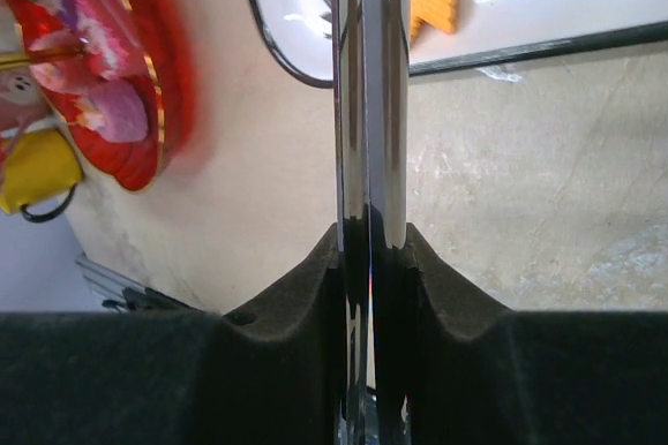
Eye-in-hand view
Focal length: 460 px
Pushed sideways the short way to the frame's border, which border does the pink sweet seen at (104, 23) hit, right or left? -> left
Which direction, right or left, do you sweep the pink sweet to get it farther from the gripper, as the camera sees it? -> left
